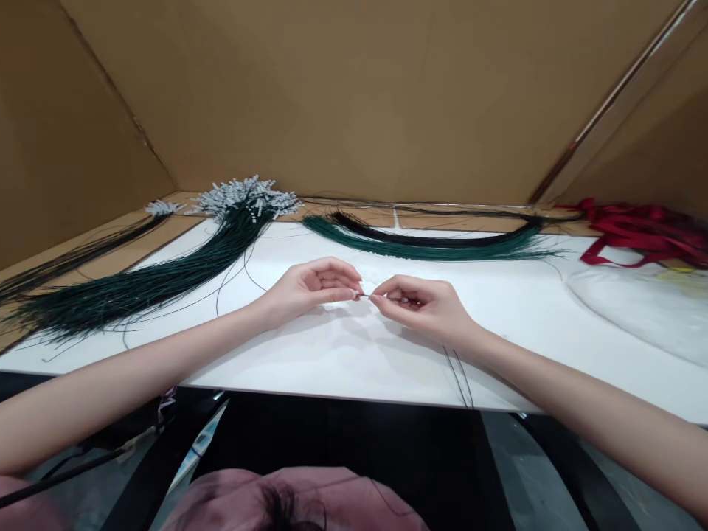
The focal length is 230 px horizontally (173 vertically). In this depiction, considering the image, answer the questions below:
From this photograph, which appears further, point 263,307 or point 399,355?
point 399,355

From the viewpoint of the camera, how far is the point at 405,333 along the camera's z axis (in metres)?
0.276

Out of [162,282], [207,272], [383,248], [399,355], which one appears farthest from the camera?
[383,248]

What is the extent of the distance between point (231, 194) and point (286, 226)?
0.501ft

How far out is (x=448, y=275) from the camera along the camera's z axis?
371mm

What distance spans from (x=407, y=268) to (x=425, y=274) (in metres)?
0.030

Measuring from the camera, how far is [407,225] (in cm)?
51.8

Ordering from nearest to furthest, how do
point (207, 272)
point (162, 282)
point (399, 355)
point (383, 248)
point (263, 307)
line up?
point (263, 307) < point (399, 355) < point (162, 282) < point (207, 272) < point (383, 248)

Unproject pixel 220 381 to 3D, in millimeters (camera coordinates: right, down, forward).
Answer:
(-131, 151, 220)

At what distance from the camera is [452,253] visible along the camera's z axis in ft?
1.401

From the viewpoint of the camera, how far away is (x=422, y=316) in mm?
218

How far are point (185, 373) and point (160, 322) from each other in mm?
123

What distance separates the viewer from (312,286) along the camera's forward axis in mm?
268

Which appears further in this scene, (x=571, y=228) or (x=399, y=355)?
(x=571, y=228)

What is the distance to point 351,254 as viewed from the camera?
409 millimetres

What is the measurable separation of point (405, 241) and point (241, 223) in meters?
0.320

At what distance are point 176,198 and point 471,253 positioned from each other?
74.1 centimetres

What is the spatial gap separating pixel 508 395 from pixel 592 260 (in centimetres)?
38.8

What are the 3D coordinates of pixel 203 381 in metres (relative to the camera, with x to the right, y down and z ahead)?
(-0.148, 0.151, 0.218)

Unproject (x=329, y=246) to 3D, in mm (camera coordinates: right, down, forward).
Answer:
(-45, -47, 428)

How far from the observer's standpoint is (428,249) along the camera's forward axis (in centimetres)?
43.1

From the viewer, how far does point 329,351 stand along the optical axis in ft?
0.823

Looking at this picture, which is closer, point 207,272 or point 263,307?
point 263,307
